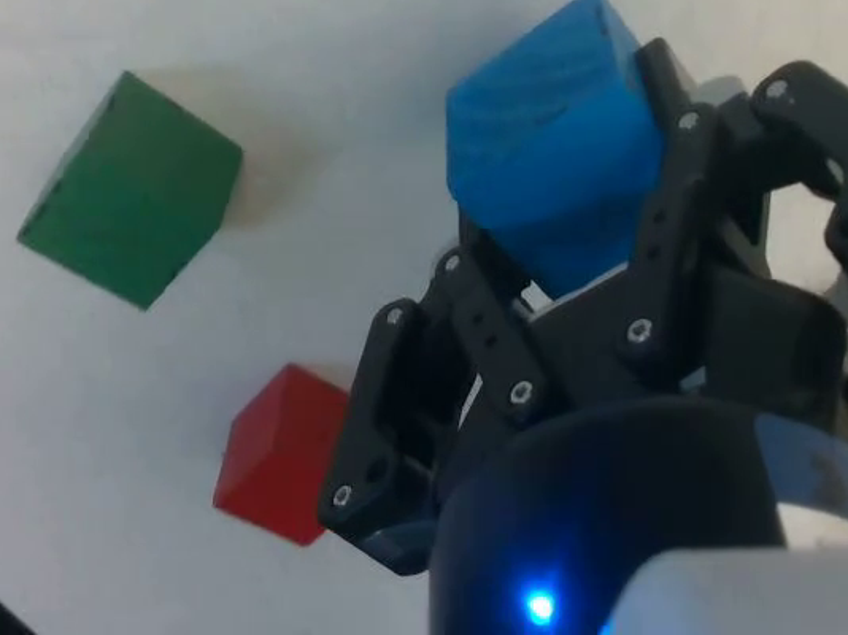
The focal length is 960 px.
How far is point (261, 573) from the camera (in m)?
0.52
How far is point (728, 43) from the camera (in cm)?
32.9
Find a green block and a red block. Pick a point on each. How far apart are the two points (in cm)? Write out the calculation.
Green block: pixel (135, 199), depth ≈ 30.9 cm
Red block: pixel (283, 435), depth ≈ 39.4 cm
Gap in the image plane ≈ 9.6 cm
Depth gap = 39.4 - 30.9 = 8.5 cm
Straight-line distance = √(gap in the image plane² + depth gap²) = √(9.6² + 8.5²) = 12.8 cm
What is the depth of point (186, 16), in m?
0.32
